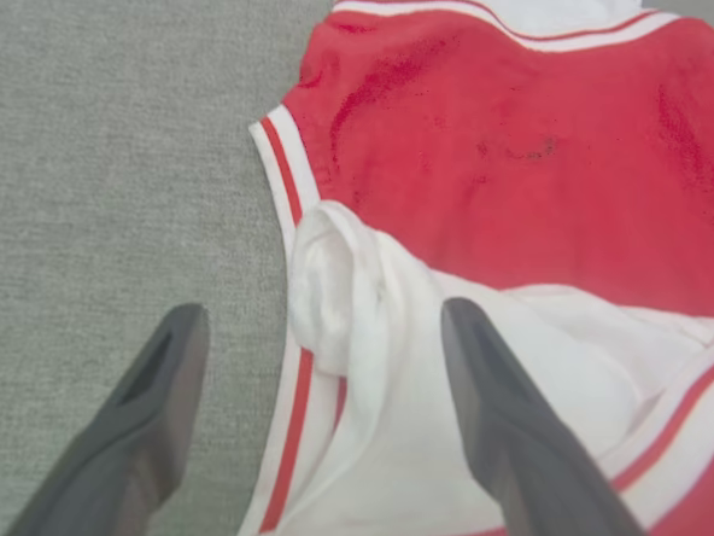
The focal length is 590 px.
Q1. Tell me the distance from the viewpoint to pixel (41, 320). (in mm)
A1. 160

Q2. If I drew a straight line from pixel (41, 320) to pixel (270, 31), how long would it be? (in mm)
A2. 148

Q3. Which has more distance from the camera: pixel (326, 115) or pixel (315, 11)?
A3. pixel (315, 11)

Q4. Find the difference in distance from the camera, pixel (261, 17) versus pixel (662, 479). (in mm)
A4. 97

Q5. distance from camera to pixel (270, 31)? (in mm)
A5. 242

Q6. How far is pixel (686, 495) from where the picture was taken? (in mm)
A6. 155

